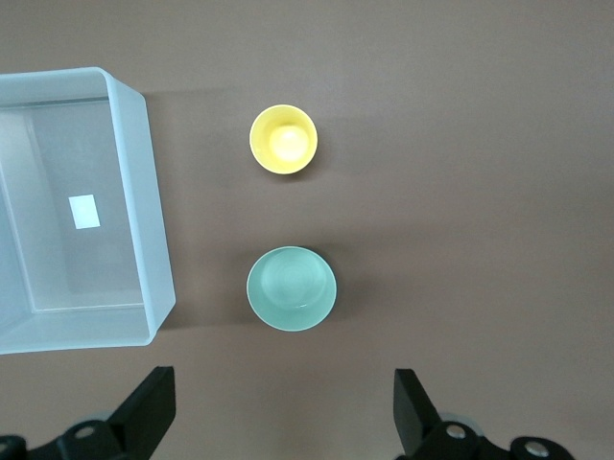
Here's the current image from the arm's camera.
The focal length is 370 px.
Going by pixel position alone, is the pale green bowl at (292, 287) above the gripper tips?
yes
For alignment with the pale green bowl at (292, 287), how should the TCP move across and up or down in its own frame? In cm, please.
left by 1.6, down by 4.9
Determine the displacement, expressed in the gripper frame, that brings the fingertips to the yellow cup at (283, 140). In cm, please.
left by 2.5, up by 15.7, forward by 34.4
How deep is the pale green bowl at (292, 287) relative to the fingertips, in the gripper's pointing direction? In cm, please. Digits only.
37.6
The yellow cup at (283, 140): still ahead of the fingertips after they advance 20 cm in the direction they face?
yes
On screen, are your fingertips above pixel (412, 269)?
no
